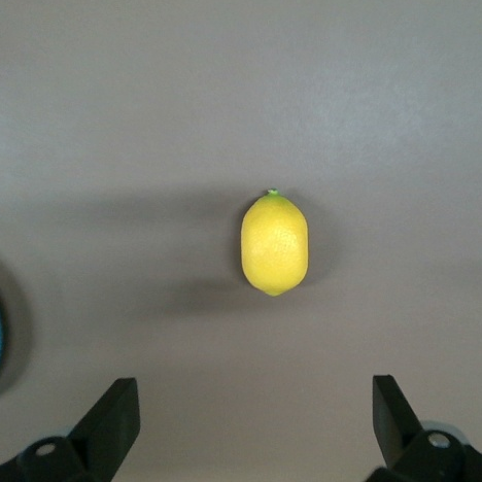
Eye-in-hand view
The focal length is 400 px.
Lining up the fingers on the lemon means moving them 0.3 inches right and 1.3 inches up.
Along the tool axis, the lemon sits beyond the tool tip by 6.6 inches.
